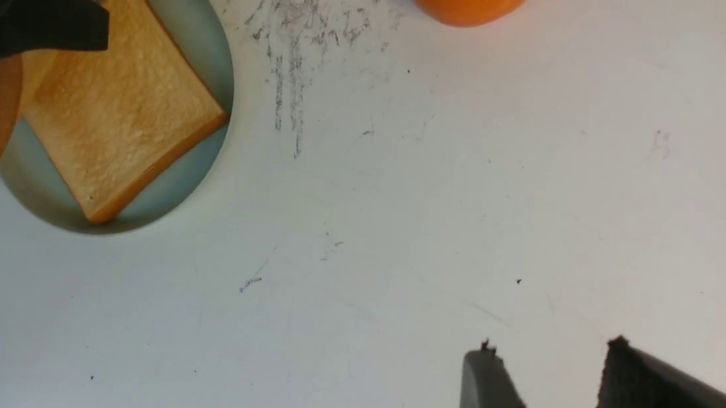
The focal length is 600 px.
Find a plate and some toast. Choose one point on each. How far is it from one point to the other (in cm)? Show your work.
Plate: at (35, 184), depth: about 41.8 cm
Toast: at (120, 111), depth: about 38.9 cm
Gap in the image plane: about 8.1 cm
Depth gap = 41.8 - 38.9 = 2.9 cm
Distance = sqrt(gap in the image plane^2 + depth gap^2) = sqrt(8.1^2 + 2.9^2) = 8.6 cm
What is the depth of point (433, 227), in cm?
36.3
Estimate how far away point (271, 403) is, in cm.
38.3
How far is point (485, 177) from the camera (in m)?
0.357
